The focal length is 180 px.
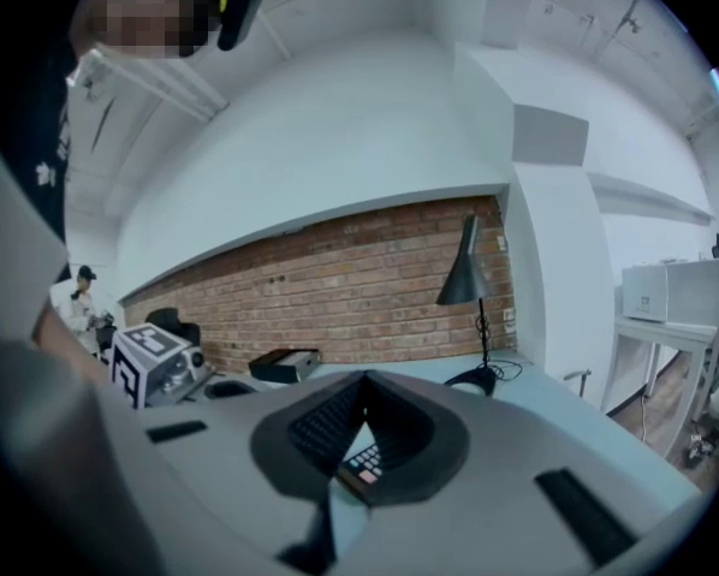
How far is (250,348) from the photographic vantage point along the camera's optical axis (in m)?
0.940

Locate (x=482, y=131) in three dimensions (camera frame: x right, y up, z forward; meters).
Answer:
(0.499, 0.643, 0.498)

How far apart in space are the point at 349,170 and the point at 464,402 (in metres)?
0.778

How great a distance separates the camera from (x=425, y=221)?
2.307ft

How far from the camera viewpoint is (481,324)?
47.1 centimetres

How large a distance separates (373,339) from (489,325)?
1.648ft

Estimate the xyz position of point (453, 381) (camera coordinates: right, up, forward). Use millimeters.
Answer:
(285, -290, 478)

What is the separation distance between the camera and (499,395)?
0.363 metres

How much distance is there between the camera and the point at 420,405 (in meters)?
0.064

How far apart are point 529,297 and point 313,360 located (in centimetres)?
91.4

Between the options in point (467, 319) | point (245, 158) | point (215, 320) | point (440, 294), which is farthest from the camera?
point (215, 320)

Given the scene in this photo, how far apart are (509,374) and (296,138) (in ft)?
4.263

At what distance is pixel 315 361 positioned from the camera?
0.779 m

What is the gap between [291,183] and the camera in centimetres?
70.3

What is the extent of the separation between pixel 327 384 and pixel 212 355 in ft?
4.788

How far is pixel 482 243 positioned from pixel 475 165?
0.315 m

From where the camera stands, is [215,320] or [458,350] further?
[215,320]

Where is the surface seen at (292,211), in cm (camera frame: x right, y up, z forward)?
(-28.2, 32.1, 70.1)

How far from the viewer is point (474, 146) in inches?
20.36

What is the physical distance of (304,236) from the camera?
0.841 m

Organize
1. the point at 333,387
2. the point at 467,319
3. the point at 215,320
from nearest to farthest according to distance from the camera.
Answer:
the point at 333,387, the point at 467,319, the point at 215,320

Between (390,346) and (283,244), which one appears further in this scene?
(283,244)

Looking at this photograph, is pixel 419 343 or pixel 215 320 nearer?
pixel 419 343
